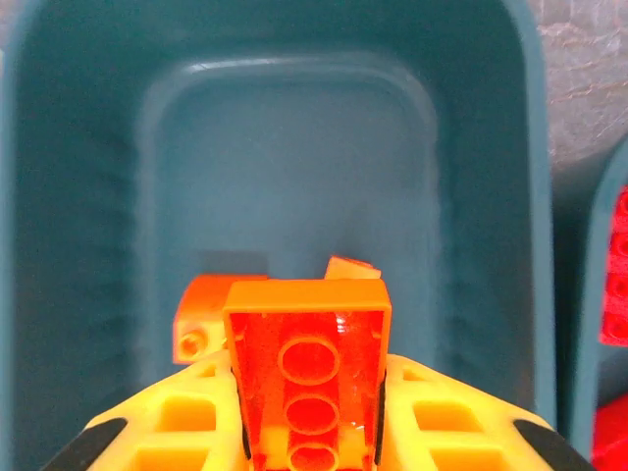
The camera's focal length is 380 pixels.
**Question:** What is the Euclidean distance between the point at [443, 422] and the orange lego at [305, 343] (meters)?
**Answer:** 0.030 meters

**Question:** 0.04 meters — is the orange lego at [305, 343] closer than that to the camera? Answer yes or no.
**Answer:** no

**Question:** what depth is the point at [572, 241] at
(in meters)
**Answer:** 0.117 meters

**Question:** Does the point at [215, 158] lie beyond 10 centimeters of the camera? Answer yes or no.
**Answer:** yes

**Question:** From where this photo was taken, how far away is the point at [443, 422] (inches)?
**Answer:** 2.8 inches

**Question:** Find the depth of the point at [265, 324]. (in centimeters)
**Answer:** 7.2 centimeters

